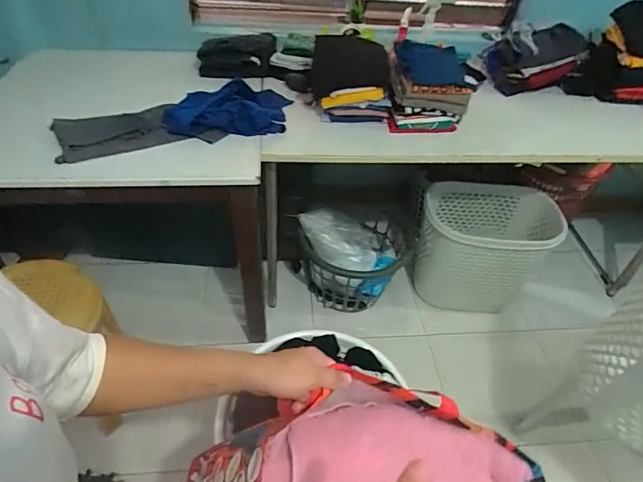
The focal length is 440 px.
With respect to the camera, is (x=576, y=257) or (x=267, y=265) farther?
(x=576, y=257)

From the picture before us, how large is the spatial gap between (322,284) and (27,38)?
134.2 centimetres

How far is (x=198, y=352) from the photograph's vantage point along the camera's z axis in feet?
1.42

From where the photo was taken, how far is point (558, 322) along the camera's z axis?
1.70 metres

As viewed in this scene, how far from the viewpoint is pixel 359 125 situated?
49.12 inches

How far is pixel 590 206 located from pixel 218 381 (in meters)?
2.20

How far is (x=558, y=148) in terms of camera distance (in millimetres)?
1195

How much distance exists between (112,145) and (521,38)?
4.049ft

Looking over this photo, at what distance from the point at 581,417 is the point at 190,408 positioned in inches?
46.60

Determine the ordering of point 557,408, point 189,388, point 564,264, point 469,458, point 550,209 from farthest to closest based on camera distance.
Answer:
point 564,264 → point 550,209 → point 557,408 → point 469,458 → point 189,388

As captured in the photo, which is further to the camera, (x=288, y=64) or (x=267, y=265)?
(x=267, y=265)

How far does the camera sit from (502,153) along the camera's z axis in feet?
3.88

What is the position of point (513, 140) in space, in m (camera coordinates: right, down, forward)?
(0.529, -0.278, 1.200)

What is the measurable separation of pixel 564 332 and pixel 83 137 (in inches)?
63.59

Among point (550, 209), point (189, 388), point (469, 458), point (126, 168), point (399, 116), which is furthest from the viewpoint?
point (550, 209)

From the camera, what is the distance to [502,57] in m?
1.43

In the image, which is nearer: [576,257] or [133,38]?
[133,38]

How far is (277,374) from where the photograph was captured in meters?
0.44

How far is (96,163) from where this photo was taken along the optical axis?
3.311 feet

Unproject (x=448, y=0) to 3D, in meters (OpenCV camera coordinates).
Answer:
(0.501, -0.950, 1.725)

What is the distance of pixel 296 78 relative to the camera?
4.430ft

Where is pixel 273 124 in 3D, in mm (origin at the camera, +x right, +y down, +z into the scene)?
(-126, -306, 1151)

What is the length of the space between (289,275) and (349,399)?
1135 mm
